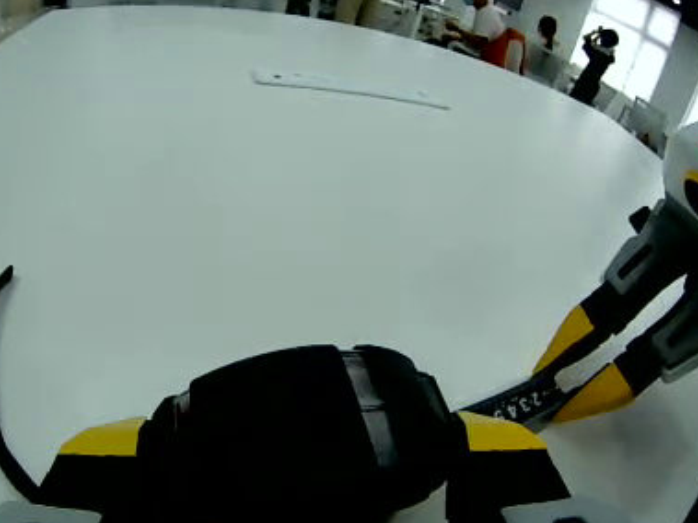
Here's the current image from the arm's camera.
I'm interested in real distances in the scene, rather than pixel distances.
est. distance point <442, 196> to point <319, 8> - 345cm
estimated depth of point <568, 150> - 58cm
distance from camera to point <387, 153> - 35cm
extra camera distance point <319, 8> compared to point <345, 153> - 263cm
point <442, 196> camera range - 33cm
point <157, 142> → point <387, 153> length - 21cm
3D dist point <568, 150> to point <210, 102> - 57cm
camera depth of point <210, 102> - 35cm
